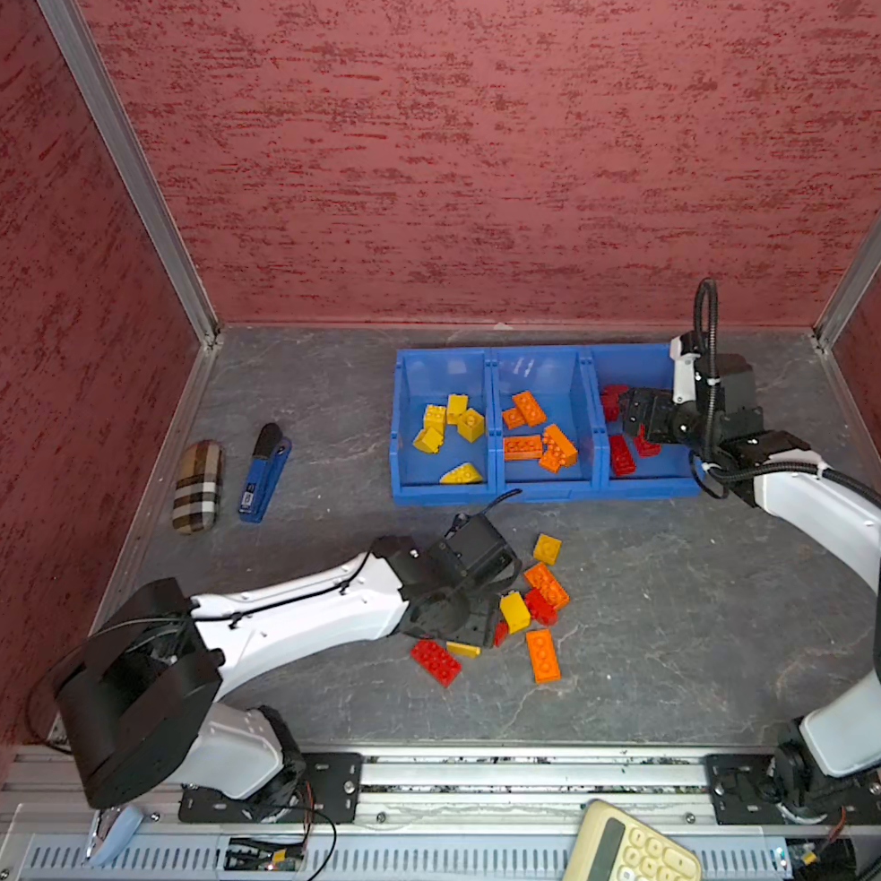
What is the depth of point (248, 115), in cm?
94.7
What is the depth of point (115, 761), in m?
0.419
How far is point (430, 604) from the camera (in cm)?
59.7
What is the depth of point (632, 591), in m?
0.917
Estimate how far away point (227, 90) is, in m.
0.916
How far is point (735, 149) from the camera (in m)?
0.975
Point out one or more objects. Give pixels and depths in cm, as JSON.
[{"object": "plaid brown glasses case", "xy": [200, 469], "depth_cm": 100.2}, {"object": "orange lego", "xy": [542, 649], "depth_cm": 85.7}, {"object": "cream calculator", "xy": [622, 872], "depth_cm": 69.2}]
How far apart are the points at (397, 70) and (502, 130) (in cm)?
16.8
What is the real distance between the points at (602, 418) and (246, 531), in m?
0.558
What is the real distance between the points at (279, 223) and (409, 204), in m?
0.227
